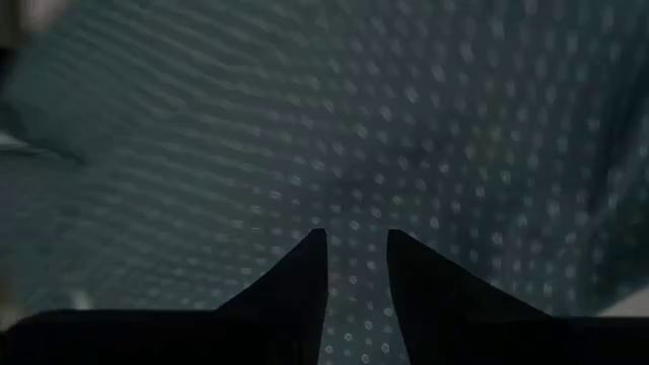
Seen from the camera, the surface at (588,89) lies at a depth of 0.11 m.
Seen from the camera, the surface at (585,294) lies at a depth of 0.12 m.
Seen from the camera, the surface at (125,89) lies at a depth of 0.17 m.
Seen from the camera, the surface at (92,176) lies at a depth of 0.19 m.
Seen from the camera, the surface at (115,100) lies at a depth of 0.18 m.
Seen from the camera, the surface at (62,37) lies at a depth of 0.18 m.
